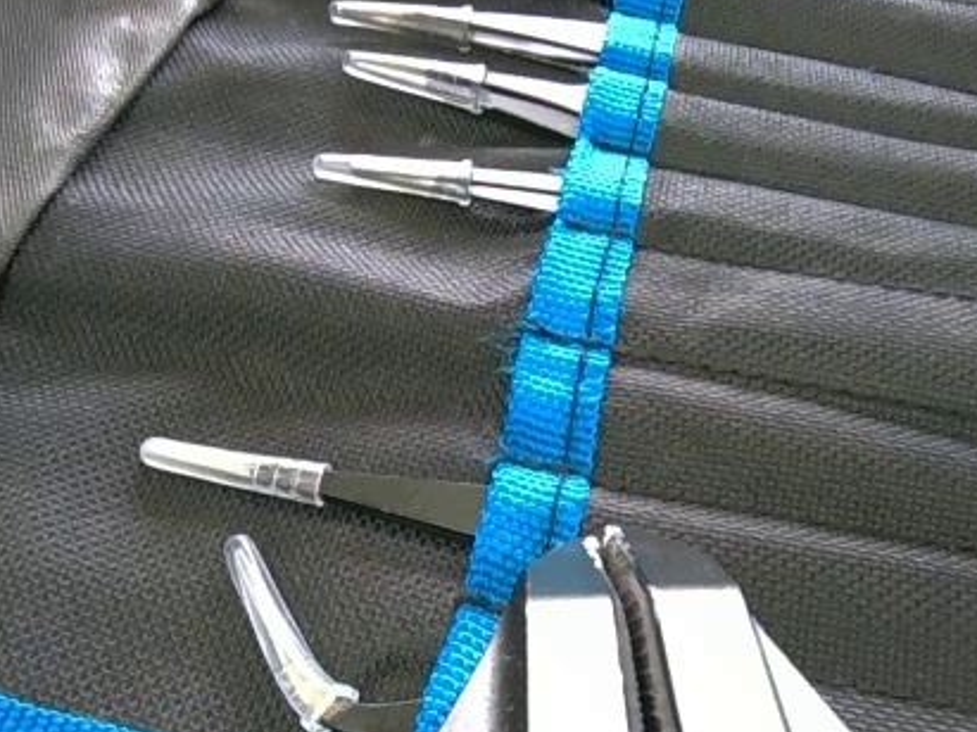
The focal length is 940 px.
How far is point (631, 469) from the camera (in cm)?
11.9
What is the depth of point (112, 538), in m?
0.115
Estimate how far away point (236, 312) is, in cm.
13.0
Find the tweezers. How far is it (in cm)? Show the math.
Position in the image: (443, 172)
Endpoints: (311, 169), (560, 191)
Apparent span = sqrt((560 - 311)^2 + (191 - 169)^2) = 250 px
Real span: about 4.0 cm
Depth = focal length * real span / apparent span = 940 * 4.0 / 250 = 15.0 cm
